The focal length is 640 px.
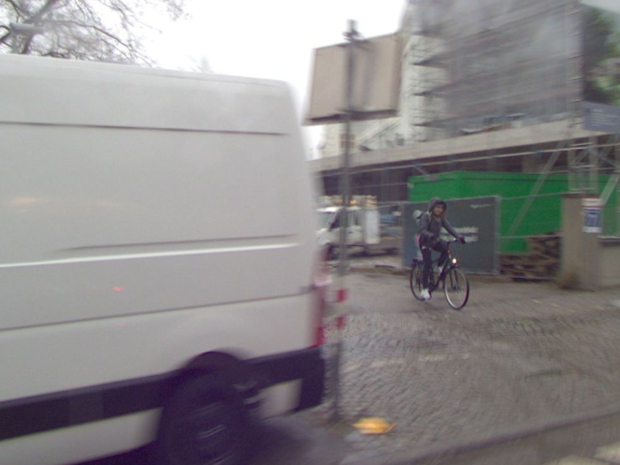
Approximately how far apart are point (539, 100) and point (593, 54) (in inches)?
934

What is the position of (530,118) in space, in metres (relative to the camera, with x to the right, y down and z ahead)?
(11.98, -6.08, 37.15)

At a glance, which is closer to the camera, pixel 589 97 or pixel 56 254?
pixel 56 254

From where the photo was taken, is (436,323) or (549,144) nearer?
(436,323)

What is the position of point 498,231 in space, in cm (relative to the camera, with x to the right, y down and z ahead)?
(442, -3, 1602)

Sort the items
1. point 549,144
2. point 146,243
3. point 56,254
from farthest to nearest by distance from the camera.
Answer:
point 549,144
point 146,243
point 56,254

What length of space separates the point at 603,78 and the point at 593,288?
187 inches

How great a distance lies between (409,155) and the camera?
130 feet

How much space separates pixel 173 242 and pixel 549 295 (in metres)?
10.7

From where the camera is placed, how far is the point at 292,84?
4.28m

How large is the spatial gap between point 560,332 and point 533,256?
6.85 metres

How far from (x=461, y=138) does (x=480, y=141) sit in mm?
1291

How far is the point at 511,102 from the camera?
38280 mm

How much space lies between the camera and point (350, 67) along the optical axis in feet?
17.5

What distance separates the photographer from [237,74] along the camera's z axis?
4031 millimetres

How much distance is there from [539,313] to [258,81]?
8.06m

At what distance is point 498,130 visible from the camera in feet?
113

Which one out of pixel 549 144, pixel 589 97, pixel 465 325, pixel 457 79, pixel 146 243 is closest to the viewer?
pixel 146 243

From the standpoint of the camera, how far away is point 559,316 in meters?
10.7

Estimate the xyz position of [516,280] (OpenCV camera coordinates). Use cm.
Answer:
(465, 105, 1546)

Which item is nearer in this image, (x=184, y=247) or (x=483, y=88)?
(x=184, y=247)

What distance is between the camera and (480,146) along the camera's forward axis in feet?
116

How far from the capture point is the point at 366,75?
5.45m
